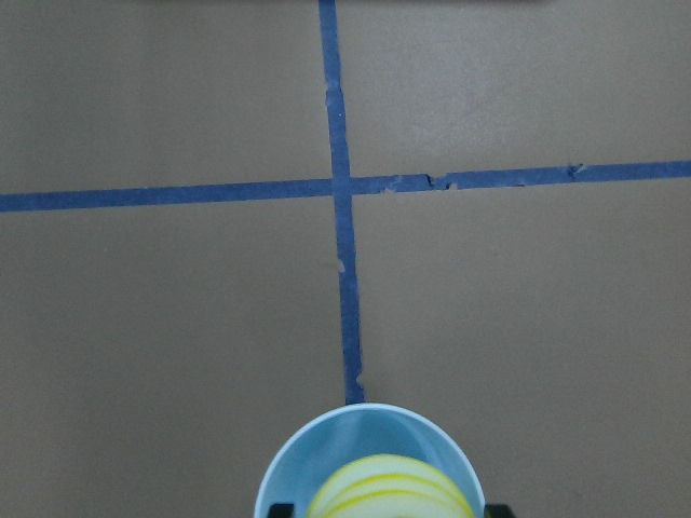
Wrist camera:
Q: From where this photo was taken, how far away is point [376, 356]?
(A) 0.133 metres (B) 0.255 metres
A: (B) 0.255 metres
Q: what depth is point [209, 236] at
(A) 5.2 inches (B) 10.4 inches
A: (B) 10.4 inches
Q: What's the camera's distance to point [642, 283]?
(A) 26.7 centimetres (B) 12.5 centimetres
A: (A) 26.7 centimetres
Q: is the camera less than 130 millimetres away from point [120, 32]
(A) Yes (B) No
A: (B) No
